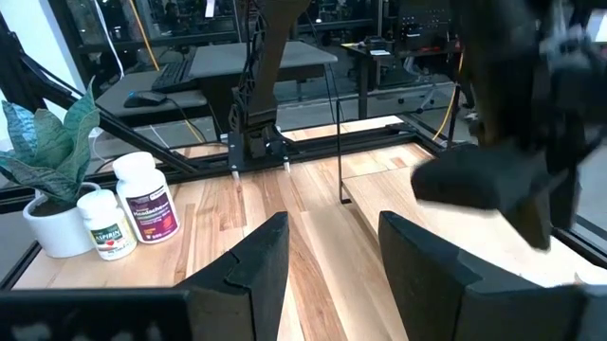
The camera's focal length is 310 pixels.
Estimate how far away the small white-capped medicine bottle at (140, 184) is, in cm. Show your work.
Real size: about 13.6 cm
Edge pixels: (130, 153), (160, 241)
Apparent size = sqrt((160 - 130)^2 + (241 - 153)^2) = 93 px
Depth = focal length * real size / apparent size = 310 * 13.6 / 93 = 45.3 cm
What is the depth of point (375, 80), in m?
3.445
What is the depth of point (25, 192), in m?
0.586
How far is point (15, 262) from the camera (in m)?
0.447
